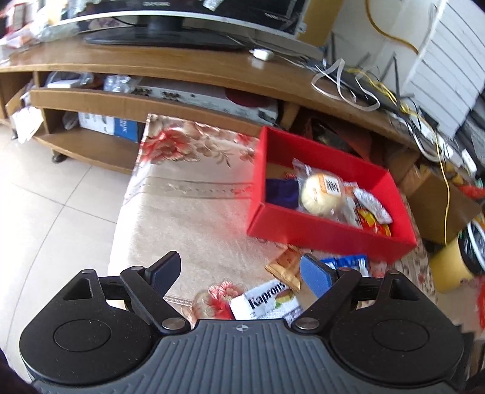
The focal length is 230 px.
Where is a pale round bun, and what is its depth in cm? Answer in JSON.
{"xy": [320, 203], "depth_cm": 27.7}
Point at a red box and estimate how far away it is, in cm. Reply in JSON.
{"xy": [270, 222], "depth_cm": 27.6}
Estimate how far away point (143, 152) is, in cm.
37.9
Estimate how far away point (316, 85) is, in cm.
43.9
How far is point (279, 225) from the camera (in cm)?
28.0
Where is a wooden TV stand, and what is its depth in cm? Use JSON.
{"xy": [276, 78], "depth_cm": 39.7}
